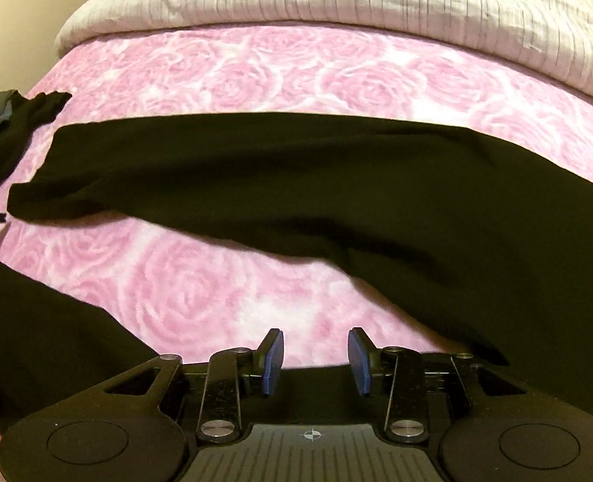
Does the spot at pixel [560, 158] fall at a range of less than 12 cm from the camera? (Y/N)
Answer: N.
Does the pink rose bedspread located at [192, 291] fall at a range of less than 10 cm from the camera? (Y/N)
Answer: N.
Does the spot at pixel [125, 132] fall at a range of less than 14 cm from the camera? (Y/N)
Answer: N.
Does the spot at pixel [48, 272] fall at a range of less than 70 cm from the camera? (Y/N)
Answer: Y.
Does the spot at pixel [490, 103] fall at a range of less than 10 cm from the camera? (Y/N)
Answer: N.
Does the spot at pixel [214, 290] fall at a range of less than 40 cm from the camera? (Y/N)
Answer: Y.
